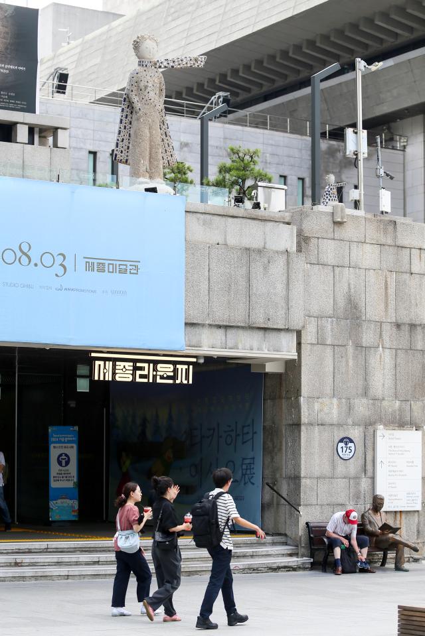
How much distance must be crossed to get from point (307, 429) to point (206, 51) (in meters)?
37.8

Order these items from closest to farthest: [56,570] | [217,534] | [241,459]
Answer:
1. [217,534]
2. [56,570]
3. [241,459]

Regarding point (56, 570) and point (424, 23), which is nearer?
point (56, 570)

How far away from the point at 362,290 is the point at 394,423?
251cm

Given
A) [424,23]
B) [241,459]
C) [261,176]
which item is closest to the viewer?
[241,459]

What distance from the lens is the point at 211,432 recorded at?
2202cm

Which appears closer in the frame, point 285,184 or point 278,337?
point 278,337

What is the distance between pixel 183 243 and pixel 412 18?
34.2 meters

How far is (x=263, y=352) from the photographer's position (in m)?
19.0

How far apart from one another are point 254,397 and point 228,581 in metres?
8.29

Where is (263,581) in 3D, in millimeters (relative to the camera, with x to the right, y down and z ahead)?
(796, 4090, 17203)

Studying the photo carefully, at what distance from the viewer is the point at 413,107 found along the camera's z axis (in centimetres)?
5175

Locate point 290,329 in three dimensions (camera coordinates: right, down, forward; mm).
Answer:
(1360, 208, 19375)

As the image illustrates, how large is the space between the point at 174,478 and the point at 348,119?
110ft

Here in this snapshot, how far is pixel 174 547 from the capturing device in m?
12.7

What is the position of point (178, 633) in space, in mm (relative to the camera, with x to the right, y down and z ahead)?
(-364, 3368, 11844)

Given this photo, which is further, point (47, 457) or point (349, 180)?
point (349, 180)

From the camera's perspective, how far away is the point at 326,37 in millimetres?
51594

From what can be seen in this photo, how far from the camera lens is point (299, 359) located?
19500mm

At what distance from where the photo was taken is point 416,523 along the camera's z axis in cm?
2045

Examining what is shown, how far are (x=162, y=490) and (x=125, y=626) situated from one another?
1.56 m

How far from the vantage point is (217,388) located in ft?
71.2

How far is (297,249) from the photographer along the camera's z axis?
19.8m
